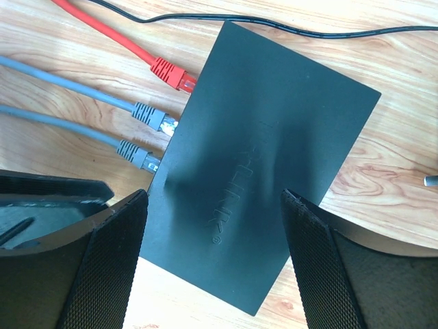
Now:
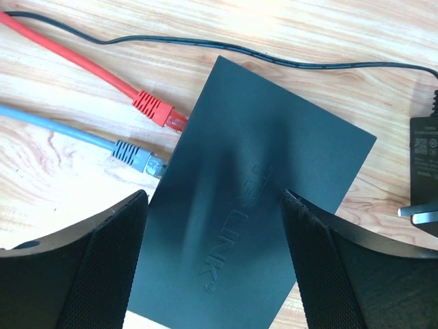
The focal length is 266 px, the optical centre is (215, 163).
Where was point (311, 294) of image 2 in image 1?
on the gripper
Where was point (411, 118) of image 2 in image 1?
out of view
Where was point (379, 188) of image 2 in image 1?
[405, 158]
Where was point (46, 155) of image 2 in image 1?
[90, 111]
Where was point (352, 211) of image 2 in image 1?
[374, 179]
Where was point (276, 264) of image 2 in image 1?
hidden
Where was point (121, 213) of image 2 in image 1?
on the gripper
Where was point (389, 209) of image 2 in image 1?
[415, 180]
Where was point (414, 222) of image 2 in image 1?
out of view
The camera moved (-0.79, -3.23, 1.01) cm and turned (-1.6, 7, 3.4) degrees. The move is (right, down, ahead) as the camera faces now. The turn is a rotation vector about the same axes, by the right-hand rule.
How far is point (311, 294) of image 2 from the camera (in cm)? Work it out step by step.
In image 1: it moves with the camera, so can't triangulate
Depth ≈ 10.5 cm
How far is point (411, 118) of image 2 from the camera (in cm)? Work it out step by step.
In image 1: out of view, so can't triangulate
Depth ≈ 16.9 cm
